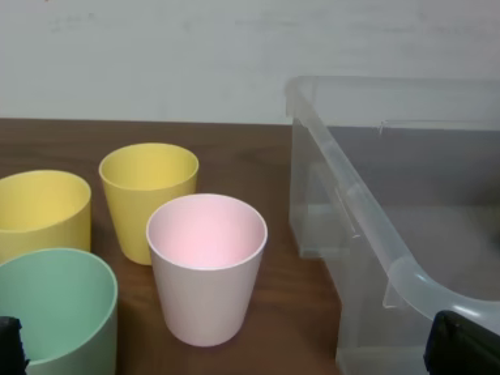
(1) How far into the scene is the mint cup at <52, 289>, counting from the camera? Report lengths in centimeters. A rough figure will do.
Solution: 25 cm
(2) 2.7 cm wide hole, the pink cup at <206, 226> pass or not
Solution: No
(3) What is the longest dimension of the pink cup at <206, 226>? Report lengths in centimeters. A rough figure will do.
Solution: 10 cm
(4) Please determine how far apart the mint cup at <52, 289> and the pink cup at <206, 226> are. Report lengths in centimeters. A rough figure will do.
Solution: 11 cm
